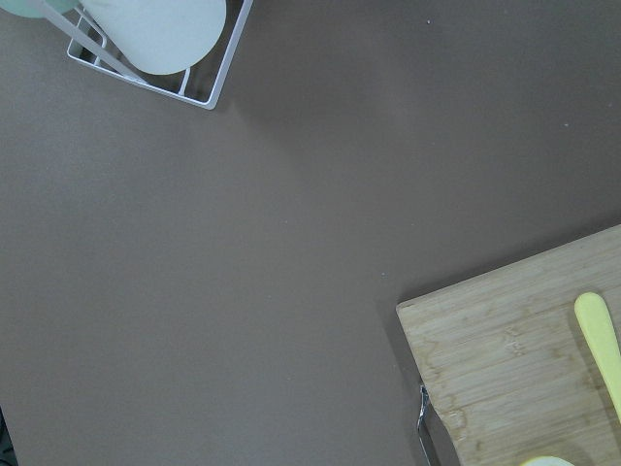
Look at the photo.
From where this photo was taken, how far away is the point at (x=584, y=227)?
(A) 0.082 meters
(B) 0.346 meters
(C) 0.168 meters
(B) 0.346 meters
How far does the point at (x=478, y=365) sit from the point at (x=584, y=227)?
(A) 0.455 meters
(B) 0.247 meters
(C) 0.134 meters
(C) 0.134 meters
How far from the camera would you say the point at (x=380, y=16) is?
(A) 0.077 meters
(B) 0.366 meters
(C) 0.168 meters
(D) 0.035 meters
(B) 0.366 meters
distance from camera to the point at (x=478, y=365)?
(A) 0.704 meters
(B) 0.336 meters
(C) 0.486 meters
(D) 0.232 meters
(B) 0.336 meters
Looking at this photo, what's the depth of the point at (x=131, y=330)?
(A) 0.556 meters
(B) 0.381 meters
(B) 0.381 meters
